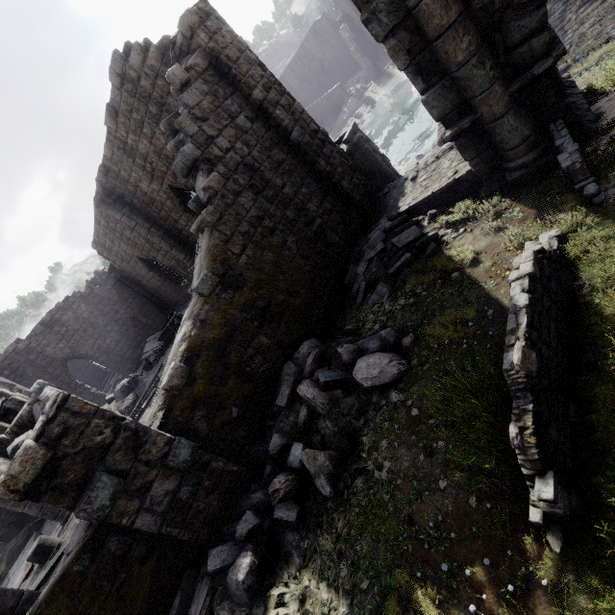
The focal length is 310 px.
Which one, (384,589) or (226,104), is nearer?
(384,589)

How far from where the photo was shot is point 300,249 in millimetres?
8641

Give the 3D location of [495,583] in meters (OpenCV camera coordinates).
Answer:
(1.76, 2.59, 2.88)

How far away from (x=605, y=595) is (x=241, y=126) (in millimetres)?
10077

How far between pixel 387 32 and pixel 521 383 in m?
6.53

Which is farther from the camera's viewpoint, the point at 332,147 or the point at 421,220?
the point at 332,147

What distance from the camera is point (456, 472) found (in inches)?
145

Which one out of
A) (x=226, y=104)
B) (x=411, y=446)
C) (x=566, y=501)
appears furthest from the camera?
(x=226, y=104)

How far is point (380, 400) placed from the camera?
17.7ft

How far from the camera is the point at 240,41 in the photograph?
8.55 meters

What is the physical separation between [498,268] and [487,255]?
0.54 m

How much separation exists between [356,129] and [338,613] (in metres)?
13.1

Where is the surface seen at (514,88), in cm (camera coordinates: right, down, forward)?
(384, -405, 570)

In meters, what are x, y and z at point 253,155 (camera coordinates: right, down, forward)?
(-1.48, -4.15, 8.38)

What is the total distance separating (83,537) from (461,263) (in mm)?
8133

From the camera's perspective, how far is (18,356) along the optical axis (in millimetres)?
19141

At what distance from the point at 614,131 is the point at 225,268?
791 centimetres

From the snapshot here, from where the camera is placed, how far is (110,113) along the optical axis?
1080 cm

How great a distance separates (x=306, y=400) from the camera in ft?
19.0

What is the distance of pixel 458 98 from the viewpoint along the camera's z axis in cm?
623

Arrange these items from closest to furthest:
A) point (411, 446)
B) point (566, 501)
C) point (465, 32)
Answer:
1. point (566, 501)
2. point (411, 446)
3. point (465, 32)

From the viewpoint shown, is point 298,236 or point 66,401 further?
point 298,236

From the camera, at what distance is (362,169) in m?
11.2
